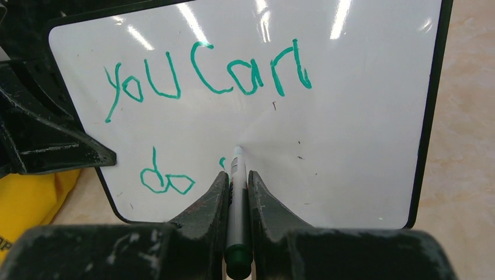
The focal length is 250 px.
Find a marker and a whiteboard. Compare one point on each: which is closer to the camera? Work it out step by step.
Marker: pixel (237, 256), depth ≈ 8.6 cm
Whiteboard: pixel (288, 78), depth ≈ 18.9 cm
Comparison: 8.6 < 18.9
Closer to the camera: marker
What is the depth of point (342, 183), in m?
0.215
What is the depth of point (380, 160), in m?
0.200
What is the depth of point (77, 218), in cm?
32.5
